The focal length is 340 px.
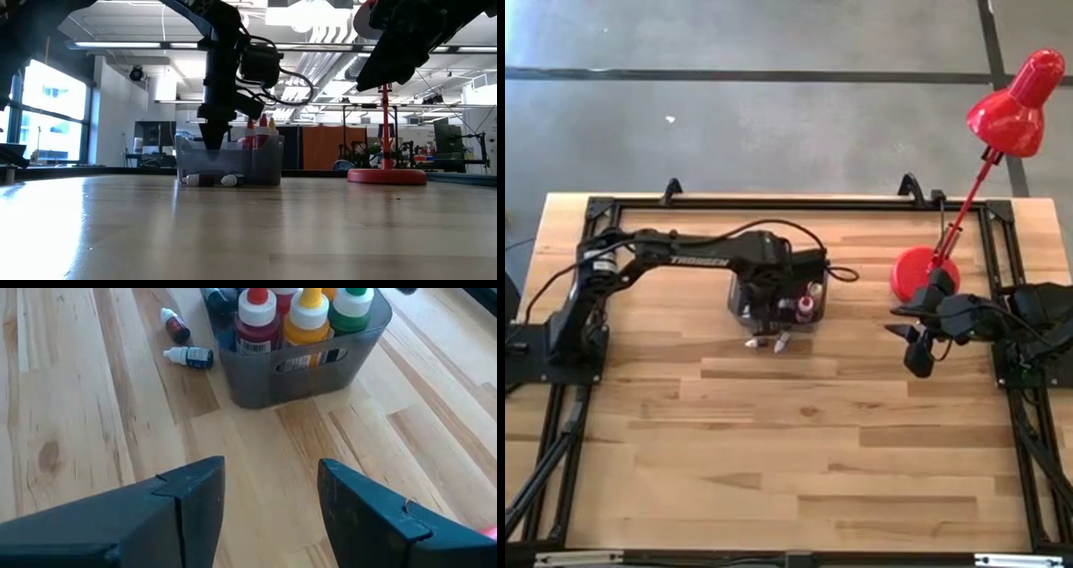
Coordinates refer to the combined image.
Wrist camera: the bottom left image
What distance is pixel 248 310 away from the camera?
0.747 feet

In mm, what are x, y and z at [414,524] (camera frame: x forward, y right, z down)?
(65, 31, 18)

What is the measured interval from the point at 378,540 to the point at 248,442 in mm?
227

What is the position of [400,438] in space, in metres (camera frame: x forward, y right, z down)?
(0.297, 0.132, 0.008)

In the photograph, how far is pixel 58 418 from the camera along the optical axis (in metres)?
0.308

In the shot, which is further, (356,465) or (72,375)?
(72,375)

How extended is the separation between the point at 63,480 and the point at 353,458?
0.240m

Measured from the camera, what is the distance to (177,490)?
72mm

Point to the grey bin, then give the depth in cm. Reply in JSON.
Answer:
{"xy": [305, 355], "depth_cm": 24.7}

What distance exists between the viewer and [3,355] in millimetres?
347

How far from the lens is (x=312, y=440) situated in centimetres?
29.7

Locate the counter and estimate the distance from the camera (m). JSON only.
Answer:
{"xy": [38, 433], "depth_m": 0.300}

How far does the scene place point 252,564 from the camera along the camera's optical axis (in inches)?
9.73

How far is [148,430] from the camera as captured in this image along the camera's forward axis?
30.2cm

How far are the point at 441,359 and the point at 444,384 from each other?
3.3 cm

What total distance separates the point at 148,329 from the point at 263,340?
0.572 ft

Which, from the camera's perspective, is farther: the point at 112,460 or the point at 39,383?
the point at 39,383

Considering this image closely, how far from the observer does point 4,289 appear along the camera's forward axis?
400mm

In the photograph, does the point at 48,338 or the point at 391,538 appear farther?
the point at 48,338
